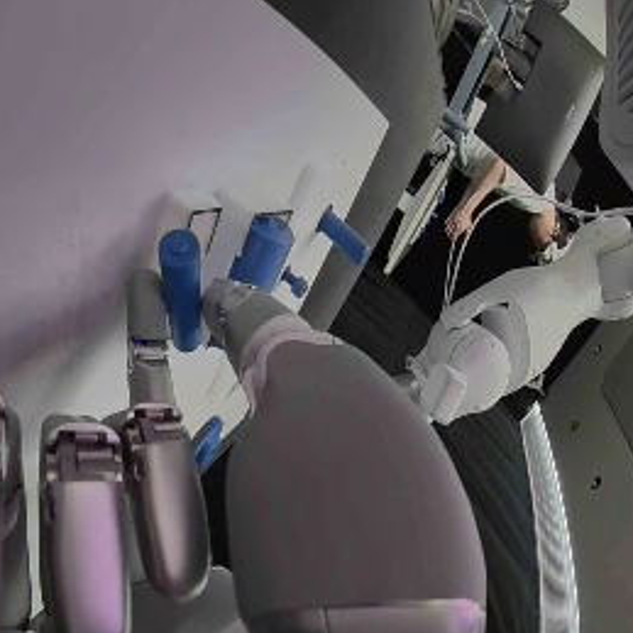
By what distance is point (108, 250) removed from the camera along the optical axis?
95mm

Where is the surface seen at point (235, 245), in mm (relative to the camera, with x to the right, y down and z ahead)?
(-34, -25, 142)

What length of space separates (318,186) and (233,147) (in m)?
0.101

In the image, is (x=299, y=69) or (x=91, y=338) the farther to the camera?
(x=299, y=69)

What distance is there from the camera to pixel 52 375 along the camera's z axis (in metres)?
0.092

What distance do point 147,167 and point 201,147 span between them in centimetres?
2.5

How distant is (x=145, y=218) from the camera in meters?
0.105

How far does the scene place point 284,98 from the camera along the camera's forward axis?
0.478 ft

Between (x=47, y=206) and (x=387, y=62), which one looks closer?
(x=47, y=206)

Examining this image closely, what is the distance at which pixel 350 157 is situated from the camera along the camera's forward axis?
0.886 feet

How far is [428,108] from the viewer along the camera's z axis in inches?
19.12

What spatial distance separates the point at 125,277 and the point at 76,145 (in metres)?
0.050

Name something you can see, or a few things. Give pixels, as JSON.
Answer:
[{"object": "block", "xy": [182, 287]}]

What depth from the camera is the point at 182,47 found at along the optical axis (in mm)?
84

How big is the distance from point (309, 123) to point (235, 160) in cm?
6.1

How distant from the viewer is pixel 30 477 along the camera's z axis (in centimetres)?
9.9

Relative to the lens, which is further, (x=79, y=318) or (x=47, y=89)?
(x=79, y=318)

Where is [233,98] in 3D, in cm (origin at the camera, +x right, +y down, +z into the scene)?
(-2.7, -6.7, 11.6)
